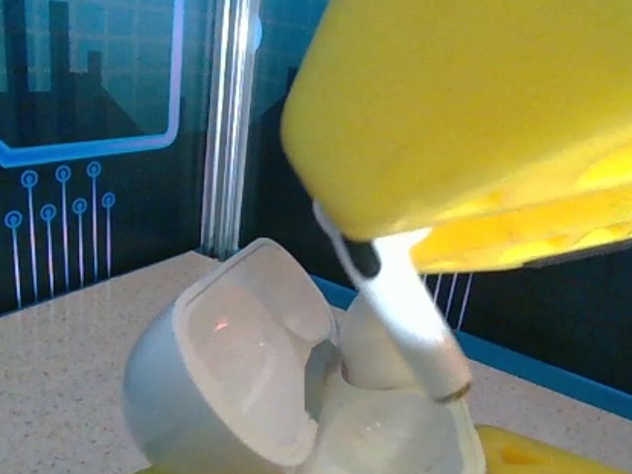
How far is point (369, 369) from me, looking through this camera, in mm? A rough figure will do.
78mm
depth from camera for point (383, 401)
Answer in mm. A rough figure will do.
70mm
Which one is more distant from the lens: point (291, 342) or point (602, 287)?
Point (602, 287)
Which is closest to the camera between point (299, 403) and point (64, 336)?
Point (299, 403)
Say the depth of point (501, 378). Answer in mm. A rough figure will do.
593mm
